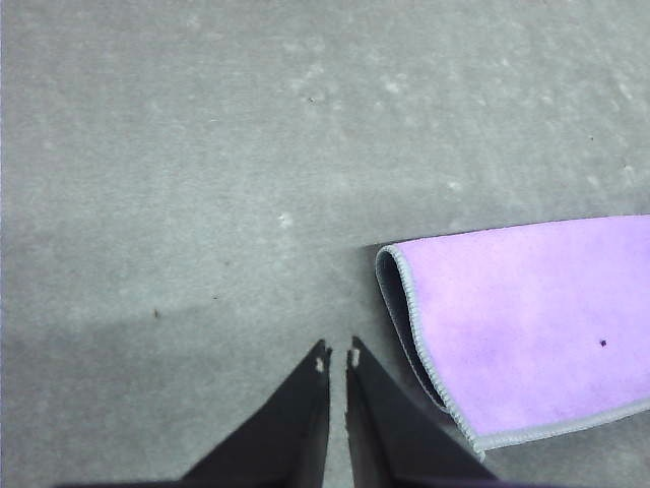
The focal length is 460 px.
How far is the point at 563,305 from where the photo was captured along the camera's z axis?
0.957 ft

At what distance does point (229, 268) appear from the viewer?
0.247 metres

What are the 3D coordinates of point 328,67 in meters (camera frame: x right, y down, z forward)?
(-0.007, -0.127, 0.335)

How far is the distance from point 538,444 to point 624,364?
0.272 ft

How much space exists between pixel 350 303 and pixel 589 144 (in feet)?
0.878

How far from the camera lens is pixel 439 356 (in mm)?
240

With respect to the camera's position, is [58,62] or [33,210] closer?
[33,210]

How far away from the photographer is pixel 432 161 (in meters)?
0.326

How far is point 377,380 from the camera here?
0.328 ft

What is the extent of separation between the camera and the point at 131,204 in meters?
0.246

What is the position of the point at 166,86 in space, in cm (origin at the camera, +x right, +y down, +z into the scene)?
(-10.6, -9.6, 28.5)

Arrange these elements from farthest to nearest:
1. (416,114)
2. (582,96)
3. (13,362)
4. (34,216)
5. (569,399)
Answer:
1. (582,96)
2. (416,114)
3. (569,399)
4. (34,216)
5. (13,362)

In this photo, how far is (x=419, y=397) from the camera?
249mm

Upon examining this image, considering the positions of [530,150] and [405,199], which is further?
[530,150]

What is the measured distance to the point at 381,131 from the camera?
1.060 ft

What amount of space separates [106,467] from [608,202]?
375mm

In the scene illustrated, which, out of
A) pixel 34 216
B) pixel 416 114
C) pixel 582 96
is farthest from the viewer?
pixel 582 96

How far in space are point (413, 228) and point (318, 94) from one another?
4.56 inches

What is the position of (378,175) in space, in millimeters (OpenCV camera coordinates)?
(27, -45, 305)

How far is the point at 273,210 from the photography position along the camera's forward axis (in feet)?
0.888

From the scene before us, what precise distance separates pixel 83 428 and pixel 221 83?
0.693 feet

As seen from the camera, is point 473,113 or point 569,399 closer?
point 569,399

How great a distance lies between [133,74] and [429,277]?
0.214 meters
